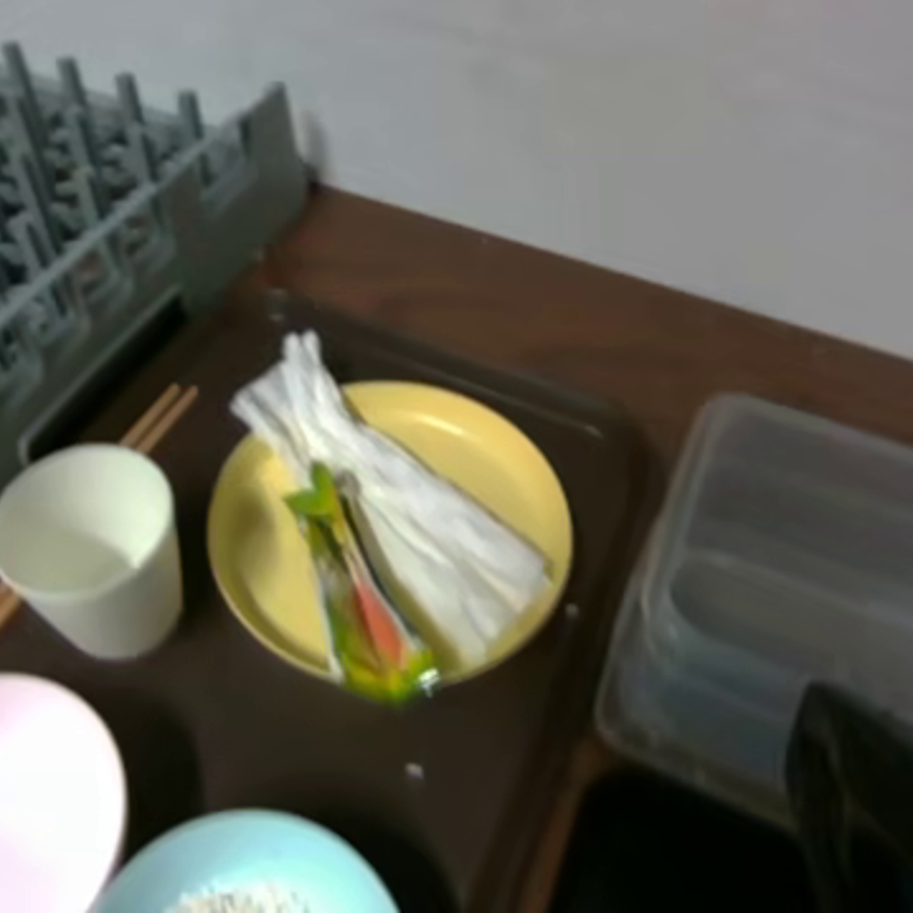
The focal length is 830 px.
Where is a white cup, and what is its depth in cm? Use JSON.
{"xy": [84, 518], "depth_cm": 38.6}
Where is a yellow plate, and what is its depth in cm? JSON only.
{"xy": [462, 440], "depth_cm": 47.2}
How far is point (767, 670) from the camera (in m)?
0.286
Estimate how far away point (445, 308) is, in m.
0.556
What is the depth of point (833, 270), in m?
0.510
